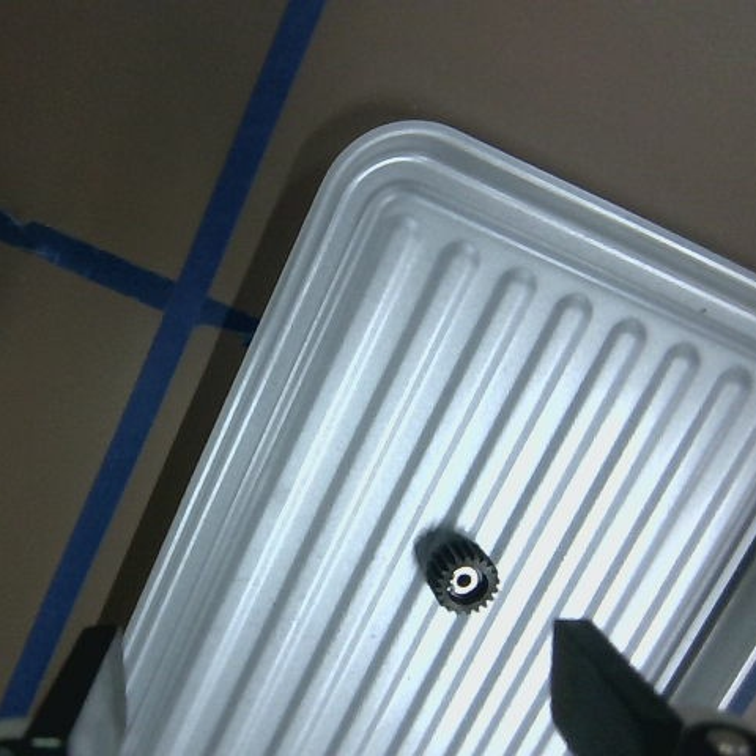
The gear sits 3.6 inches from the gripper's fingertips.
